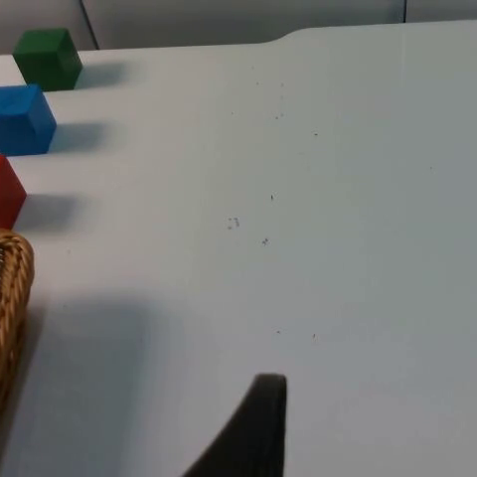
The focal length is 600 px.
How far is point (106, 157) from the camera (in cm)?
61.2
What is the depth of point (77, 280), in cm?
50.7
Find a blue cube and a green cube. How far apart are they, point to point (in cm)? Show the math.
Blue cube: at (21, 119), depth ≈ 58.8 cm
Green cube: at (46, 58), depth ≈ 66.2 cm
Offset across the image ≈ 8.3 cm
Depth offset = 66.2 − 58.8 = 7.4 cm
Distance = √(offset across the image² + depth offset²) = √(8.3² + 7.4²) = 11.1 cm
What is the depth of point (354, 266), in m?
0.497
